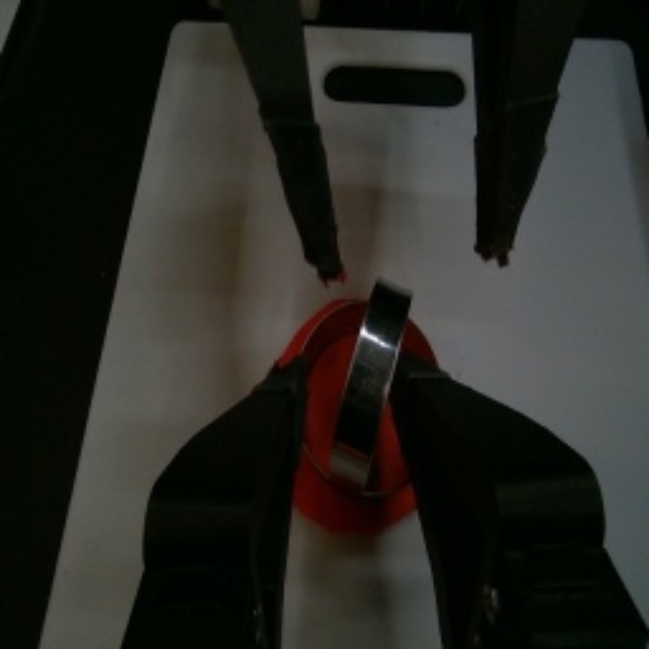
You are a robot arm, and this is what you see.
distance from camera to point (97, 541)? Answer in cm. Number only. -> 17.3
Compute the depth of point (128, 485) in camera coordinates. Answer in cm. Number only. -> 17.9
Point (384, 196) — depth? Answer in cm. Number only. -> 21.5
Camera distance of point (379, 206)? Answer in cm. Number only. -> 21.4
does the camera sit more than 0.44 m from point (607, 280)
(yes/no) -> no
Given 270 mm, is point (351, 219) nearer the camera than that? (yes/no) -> yes
